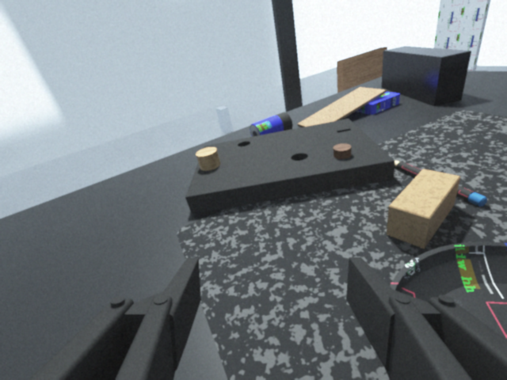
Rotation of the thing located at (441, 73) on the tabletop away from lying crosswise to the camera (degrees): 85
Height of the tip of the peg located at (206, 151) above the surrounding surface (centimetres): 1.9
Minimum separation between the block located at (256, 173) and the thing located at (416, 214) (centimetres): 3.5
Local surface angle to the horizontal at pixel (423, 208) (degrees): 0
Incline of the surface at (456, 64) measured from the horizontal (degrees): 90
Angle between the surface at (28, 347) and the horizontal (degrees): 0
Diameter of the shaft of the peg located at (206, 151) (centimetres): 2.6
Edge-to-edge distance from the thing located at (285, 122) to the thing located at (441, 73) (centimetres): 22.1
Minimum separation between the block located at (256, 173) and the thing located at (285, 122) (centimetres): 1.0
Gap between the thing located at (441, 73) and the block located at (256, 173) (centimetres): 15.2
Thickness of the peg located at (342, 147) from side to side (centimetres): 1.8
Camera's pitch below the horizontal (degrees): 31
